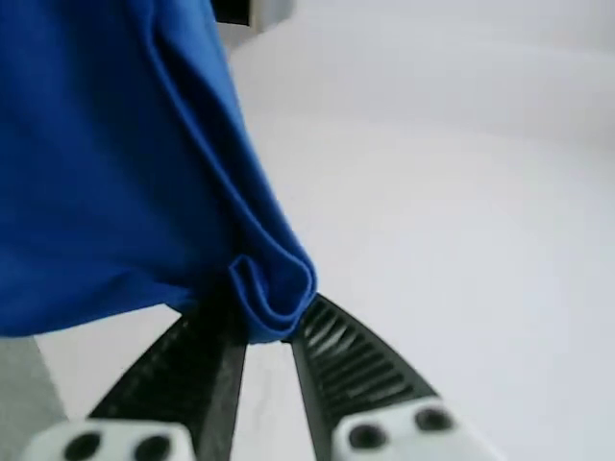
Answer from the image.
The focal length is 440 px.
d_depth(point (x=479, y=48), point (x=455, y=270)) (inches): 8.9
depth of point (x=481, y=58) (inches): 37.2
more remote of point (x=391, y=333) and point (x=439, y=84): point (x=439, y=84)
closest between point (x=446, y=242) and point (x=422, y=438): point (x=422, y=438)
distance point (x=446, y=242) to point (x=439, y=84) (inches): 16.0
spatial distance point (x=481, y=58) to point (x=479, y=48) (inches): 0.8
